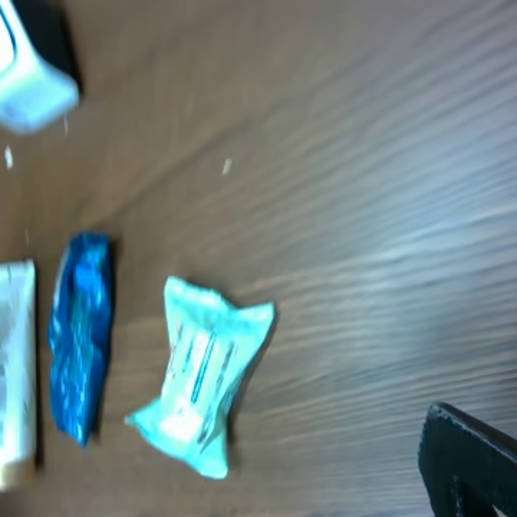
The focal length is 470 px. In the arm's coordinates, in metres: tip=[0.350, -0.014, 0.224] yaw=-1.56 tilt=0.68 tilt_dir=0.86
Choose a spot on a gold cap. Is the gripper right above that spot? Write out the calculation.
Gold cap: pixel (6, 474)
Going straight down, the gripper lands at: (388, 312)
Error right in the picture ~ -0.335 m
Error up in the picture ~ -0.175 m
Picture right, in the arm's axes = (cos(yaw), sin(yaw)) = (cos(-1.56), sin(-1.56)) = (0.011, -1.000)
Picture up, in the arm's axes = (-sin(yaw), cos(yaw)) = (1.000, 0.011)
Move = error right * picture right + error up * picture up = -0.335 * (0.011, -1.000) + (-0.175) * (1.000, 0.011) = (-0.179, 0.333) m
New position = tip + move = (0.350, -0.014) + (-0.179, 0.333) = (0.171, 0.319) m
Distance to move = sqrt((-0.179)**2 + 0.333**2) = 0.378 m
Lined up (within 0.02 m)? 0.378 >= 0.02, so no
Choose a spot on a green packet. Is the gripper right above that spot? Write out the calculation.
Green packet: pixel (217, 332)
Going straight down, the gripper lands at: (388, 312)
Error right in the picture ~ -0.114 m
Error up in the picture ~ -0.021 m
Picture right, in the arm's axes = (cos(yaw), sin(yaw)) = (cos(-1.56), sin(-1.56)) = (0.011, -1.000)
Picture up, in the arm's axes = (-sin(yaw), cos(yaw)) = (1.000, 0.011)
Move = error right * picture right + error up * picture up = -0.114 * (0.011, -1.000) + (-0.021) * (1.000, 0.011) = (-0.022, 0.114) m
New position = tip + move = (0.350, -0.014) + (-0.022, 0.114) = (0.328, 0.100) m
Distance to move = sqrt((-0.022)**2 + 0.114**2) = 0.116 m
Lined up (within 0.02 m)? 0.116 >= 0.02, so no
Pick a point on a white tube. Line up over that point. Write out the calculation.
White tube: pixel (10, 378)
Going straight down, the gripper lands at: (388, 312)
Error right in the picture ~ -0.341 m
Error up in the picture ~ -0.085 m
Picture right, in the arm's axes = (cos(yaw), sin(yaw)) = (cos(-1.56), sin(-1.56)) = (0.011, -1.000)
Picture up, in the arm's axes = (-sin(yaw), cos(yaw)) = (1.000, 0.011)
Move = error right * picture right + error up * picture up = -0.341 * (0.011, -1.000) + (-0.085) * (1.000, 0.011) = (-0.089, 0.340) m
New position = tip + move = (0.350, -0.014) + (-0.089, 0.340) = (0.261, 0.326) m
Distance to move = sqrt((-0.089)**2 + 0.340**2) = 0.351 m
Lined up before the move (within 0.02 m)? 0.351 >= 0.02, so no
